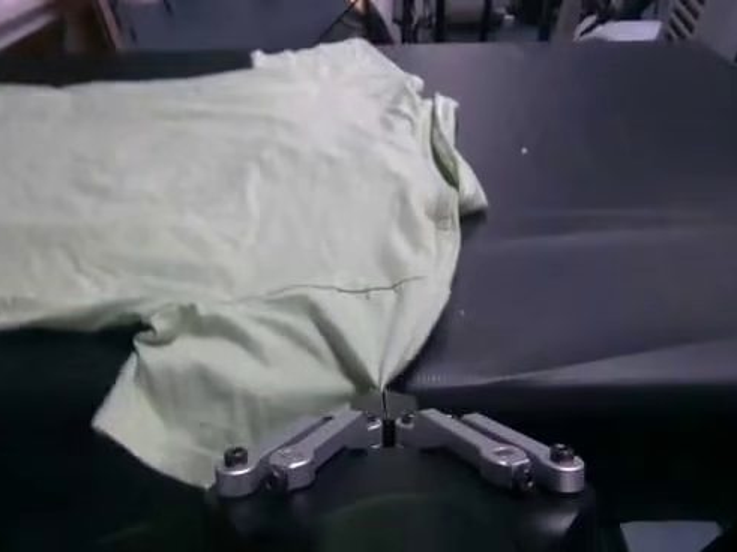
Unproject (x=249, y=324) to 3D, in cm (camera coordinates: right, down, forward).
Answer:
(-6.7, 2.8, 27.8)

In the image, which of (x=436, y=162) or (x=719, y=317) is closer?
(x=719, y=317)

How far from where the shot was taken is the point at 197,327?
281 mm

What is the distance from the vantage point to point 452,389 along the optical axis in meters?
0.267

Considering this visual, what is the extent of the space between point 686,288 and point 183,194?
0.377 meters

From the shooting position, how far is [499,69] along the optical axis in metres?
0.614

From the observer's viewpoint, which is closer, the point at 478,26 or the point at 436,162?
the point at 436,162

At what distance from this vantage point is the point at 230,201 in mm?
396

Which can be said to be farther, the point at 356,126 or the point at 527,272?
the point at 356,126

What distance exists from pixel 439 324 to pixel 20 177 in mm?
401

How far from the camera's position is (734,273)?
331mm

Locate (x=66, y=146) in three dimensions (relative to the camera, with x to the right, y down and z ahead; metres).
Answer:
(-0.298, -0.128, 0.480)

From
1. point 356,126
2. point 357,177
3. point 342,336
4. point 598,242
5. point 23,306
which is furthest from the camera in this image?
point 356,126

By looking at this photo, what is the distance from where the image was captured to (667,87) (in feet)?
1.841

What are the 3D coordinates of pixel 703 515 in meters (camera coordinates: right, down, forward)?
(0.206, 0.148, 0.304)

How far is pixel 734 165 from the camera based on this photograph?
434 millimetres

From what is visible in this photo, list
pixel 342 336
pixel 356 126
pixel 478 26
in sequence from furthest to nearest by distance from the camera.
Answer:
pixel 478 26 > pixel 356 126 > pixel 342 336

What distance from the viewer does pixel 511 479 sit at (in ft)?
0.485

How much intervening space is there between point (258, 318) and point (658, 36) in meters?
1.508

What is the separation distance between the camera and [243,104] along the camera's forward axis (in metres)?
0.534

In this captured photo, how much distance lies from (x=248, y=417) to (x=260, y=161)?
257mm

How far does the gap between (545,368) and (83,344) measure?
273 millimetres

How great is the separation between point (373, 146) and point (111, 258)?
0.234 meters
